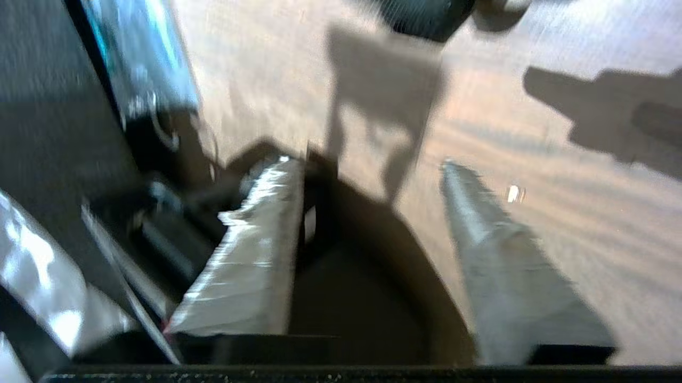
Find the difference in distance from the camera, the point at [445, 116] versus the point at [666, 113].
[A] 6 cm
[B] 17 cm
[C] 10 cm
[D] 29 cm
C
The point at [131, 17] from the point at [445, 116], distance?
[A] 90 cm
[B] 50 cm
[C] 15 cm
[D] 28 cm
B
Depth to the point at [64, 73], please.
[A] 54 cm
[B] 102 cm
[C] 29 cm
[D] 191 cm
A
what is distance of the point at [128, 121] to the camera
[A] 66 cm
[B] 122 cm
A
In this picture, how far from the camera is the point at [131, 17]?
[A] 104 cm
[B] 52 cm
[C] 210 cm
B
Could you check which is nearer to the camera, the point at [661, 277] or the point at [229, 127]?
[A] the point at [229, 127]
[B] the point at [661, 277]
B
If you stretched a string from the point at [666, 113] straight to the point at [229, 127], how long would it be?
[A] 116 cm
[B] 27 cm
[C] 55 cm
C
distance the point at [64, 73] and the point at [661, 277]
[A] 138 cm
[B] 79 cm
B
